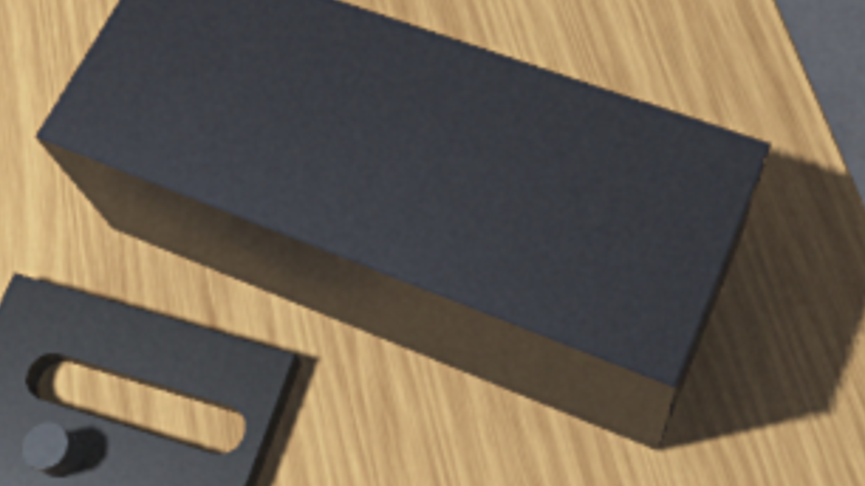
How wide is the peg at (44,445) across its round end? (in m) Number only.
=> 0.016
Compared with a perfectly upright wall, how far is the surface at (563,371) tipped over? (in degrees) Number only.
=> 0
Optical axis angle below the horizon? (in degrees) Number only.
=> 66
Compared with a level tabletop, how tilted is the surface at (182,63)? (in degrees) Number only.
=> 0
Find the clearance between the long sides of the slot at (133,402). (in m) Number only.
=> 0.018
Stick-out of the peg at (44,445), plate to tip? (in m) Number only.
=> 0.015
